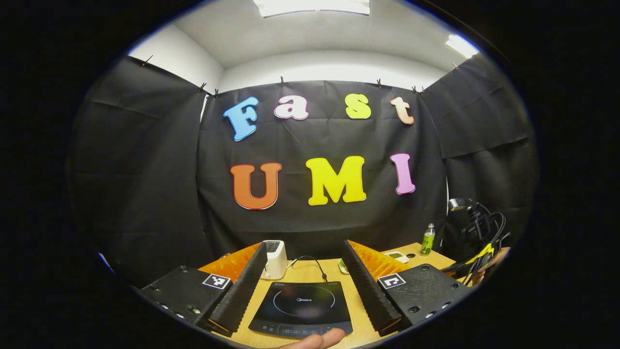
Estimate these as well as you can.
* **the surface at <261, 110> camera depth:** 0.948 metres
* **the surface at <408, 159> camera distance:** 0.941 metres
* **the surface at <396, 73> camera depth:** 1.070 metres
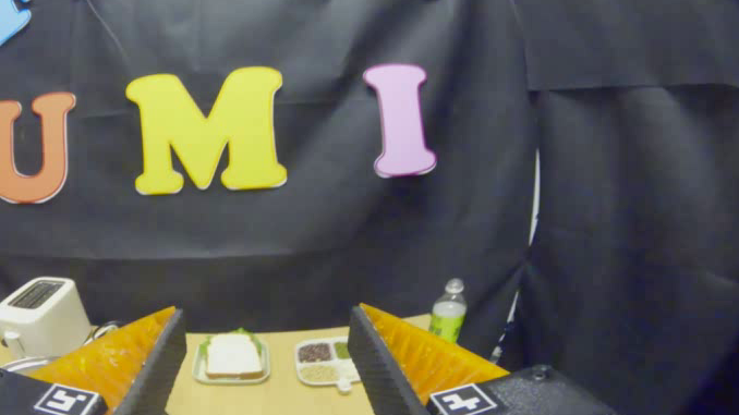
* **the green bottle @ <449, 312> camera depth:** 0.606 metres
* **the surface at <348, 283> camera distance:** 0.928 metres
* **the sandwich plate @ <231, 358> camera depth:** 0.575 metres
